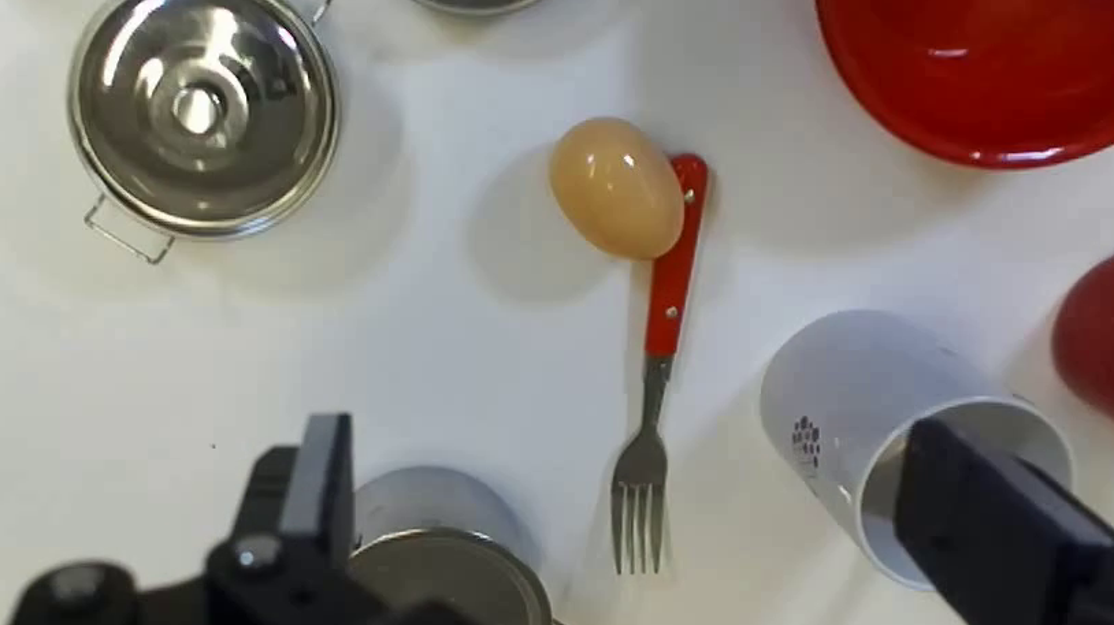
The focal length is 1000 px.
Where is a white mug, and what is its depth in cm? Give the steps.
Location: (861, 378)
Endpoints: (822, 502), (980, 371)
Apparent span = sqrt((980 - 822)^2 + (502 - 371)^2) = 205 px
Real span: about 7.7 cm
Depth = focal length * real span / apparent span = 1000 * 7.7 / 205 = 37.6 cm
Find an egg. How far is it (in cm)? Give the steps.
Location: (612, 177)
Endpoints: (564, 136), (673, 245)
Apparent span = sqrt((673 - 564)^2 + (245 - 136)^2) = 154 px
Real span: about 6.1 cm
Depth = focal length * real span / apparent span = 1000 * 6.1 / 154 = 39.6 cm
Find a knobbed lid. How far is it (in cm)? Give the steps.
Location: (204, 108)
Endpoints: (92, 170), (316, 41)
Apparent span = sqrt((316 - 92)^2 + (170 - 41)^2) = 258 px
Real span: about 9.8 cm
Depth = focal length * real span / apparent span = 1000 * 9.8 / 258 = 38.0 cm
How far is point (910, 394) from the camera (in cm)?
37.2
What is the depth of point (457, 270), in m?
0.431
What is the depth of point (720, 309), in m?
0.441
